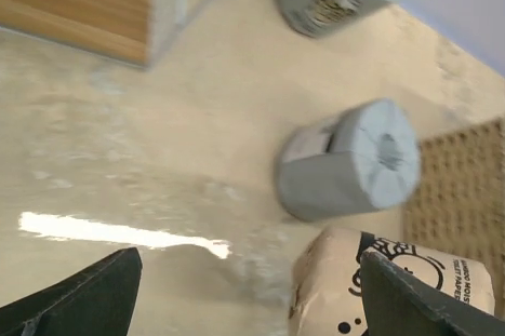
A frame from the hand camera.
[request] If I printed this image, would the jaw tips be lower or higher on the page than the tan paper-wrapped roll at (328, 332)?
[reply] The jaw tips are higher in the image.
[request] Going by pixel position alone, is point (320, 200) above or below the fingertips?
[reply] Point (320, 200) appears above the fingertips in the picture.
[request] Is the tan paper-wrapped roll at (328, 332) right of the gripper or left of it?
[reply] For the tan paper-wrapped roll at (328, 332), it's right.
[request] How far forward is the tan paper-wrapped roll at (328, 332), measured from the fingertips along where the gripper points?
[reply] 25 millimetres more.
